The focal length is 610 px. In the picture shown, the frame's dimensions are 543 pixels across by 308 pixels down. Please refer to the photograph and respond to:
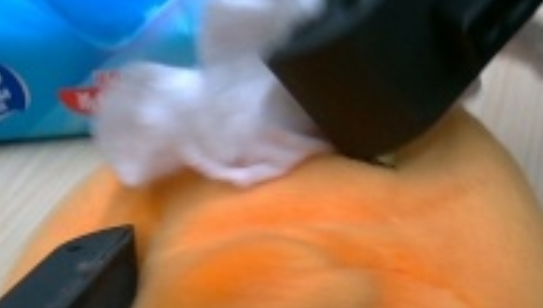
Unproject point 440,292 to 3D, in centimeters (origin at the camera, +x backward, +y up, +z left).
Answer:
(-7.7, -1.8, -2.2)

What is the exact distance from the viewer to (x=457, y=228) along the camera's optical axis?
8.3 centimetres

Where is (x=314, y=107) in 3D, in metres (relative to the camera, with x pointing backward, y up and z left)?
(-0.078, 0.006, -0.006)

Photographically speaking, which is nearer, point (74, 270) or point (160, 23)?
point (74, 270)

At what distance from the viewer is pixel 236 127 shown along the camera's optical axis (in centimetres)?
8.5

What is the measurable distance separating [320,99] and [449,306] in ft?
0.10

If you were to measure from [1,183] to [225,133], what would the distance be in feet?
0.74

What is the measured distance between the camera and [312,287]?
0.236 ft

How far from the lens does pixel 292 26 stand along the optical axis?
7.4 cm

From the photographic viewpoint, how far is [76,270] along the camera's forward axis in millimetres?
76

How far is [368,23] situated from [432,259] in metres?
0.03

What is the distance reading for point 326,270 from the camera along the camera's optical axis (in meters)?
0.07

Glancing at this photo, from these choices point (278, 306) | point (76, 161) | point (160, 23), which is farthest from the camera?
point (76, 161)

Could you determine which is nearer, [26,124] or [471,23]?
[471,23]

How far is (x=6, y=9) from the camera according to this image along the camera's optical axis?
0.26 m

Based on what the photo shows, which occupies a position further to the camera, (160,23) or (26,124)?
(26,124)

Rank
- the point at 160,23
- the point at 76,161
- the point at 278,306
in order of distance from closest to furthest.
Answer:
the point at 278,306
the point at 160,23
the point at 76,161

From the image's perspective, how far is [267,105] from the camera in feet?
0.28

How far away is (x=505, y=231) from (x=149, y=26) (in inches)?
7.81

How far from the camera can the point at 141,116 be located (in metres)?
0.09

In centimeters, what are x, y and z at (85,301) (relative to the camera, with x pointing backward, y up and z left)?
(-7.2, -1.7, 2.2)
